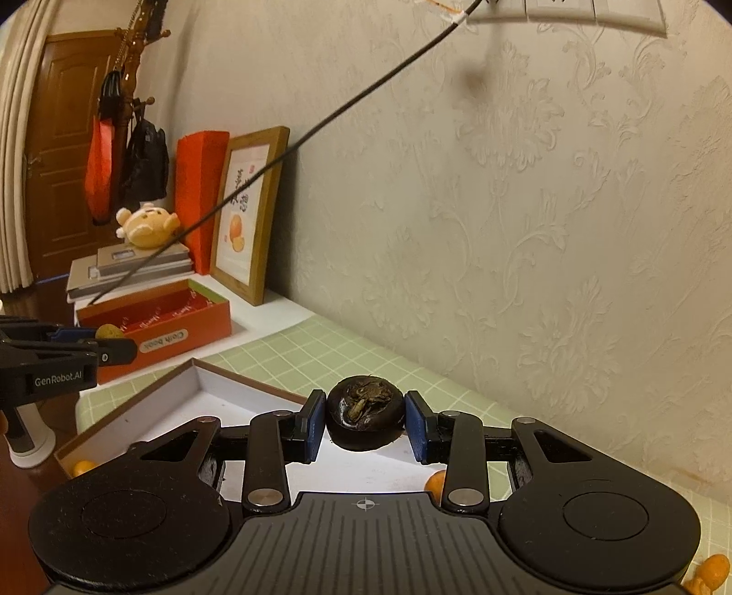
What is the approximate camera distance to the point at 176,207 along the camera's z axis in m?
0.846

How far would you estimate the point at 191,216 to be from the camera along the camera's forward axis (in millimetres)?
775

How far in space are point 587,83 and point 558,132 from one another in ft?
0.241

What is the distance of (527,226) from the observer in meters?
0.353

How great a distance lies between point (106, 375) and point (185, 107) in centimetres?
111.8

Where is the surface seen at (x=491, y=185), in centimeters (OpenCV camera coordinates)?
(15.0, -15.6, 36.9)

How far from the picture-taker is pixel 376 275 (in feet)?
1.745

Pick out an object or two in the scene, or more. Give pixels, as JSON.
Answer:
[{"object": "tan fruit", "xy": [109, 332]}]

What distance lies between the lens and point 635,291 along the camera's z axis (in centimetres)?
28.0

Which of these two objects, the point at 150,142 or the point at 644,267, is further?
the point at 150,142

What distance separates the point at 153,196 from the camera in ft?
3.409

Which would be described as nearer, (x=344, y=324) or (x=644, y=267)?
(x=644, y=267)

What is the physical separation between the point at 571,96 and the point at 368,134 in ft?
0.994

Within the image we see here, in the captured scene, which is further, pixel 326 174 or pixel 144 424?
pixel 326 174

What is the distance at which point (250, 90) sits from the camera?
662 mm

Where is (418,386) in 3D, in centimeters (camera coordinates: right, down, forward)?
(6.7, 8.8, 42.2)

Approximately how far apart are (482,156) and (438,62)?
0.153 m

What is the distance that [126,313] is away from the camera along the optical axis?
1.676ft
